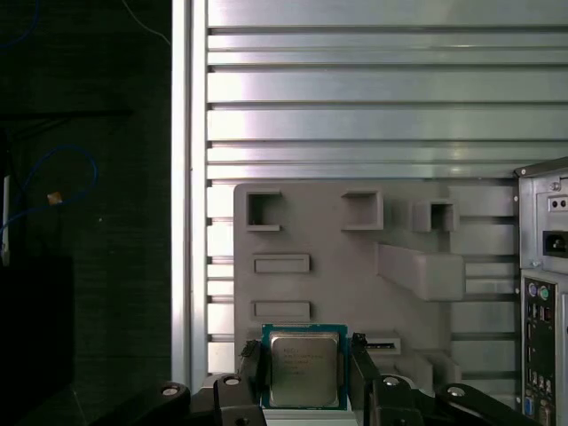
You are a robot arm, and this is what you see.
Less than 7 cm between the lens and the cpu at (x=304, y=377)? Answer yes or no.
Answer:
no
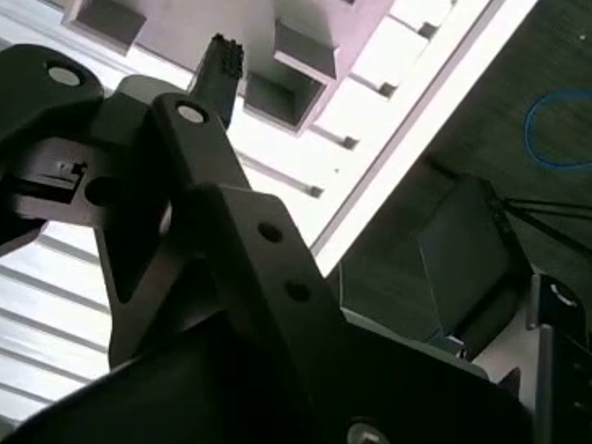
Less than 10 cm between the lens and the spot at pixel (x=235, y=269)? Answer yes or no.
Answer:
yes
